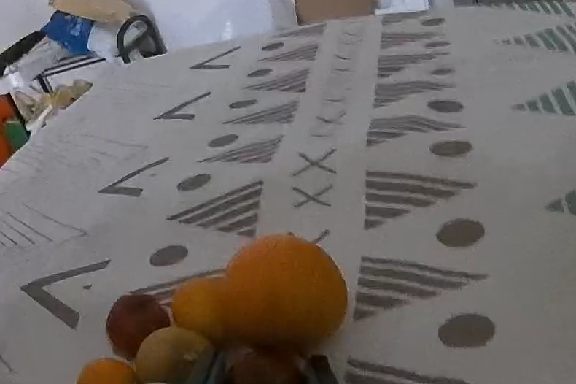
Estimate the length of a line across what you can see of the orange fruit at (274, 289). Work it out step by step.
True size ≈ 4.0 cm
Edge pixels: (224, 284), (348, 298)
Size in pixels = √((348 − 224)² + (298 − 284)²) = 125 px
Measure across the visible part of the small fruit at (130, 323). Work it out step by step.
True size ≈ 2.4 cm
Edge pixels: (110, 342), (157, 300)
Size in pixels = √((157 − 110)² + (342 − 300)²) = 63 px
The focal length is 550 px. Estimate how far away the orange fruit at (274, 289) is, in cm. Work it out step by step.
Distance from the camera = focal length × true size ÷ size in pixels = 550 × 4.0 ÷ 125 = 17.6 cm
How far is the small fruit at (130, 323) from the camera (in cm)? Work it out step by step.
Distance from the camera = focal length × true size ÷ size in pixels = 550 × 2.4 ÷ 63 = 21.0 cm
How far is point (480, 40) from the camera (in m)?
0.327
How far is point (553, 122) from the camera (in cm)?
23.6
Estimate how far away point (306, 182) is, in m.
0.249
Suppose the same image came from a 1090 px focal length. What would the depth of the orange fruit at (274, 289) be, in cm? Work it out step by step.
Distance from the camera = focal length × true size ÷ size in pixels = 1090 × 4.0 ÷ 125 = 34.9 cm
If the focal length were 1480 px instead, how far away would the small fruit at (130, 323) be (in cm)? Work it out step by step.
Distance from the camera = focal length × true size ÷ size in pixels = 1480 × 2.4 ÷ 63 = 56.4 cm
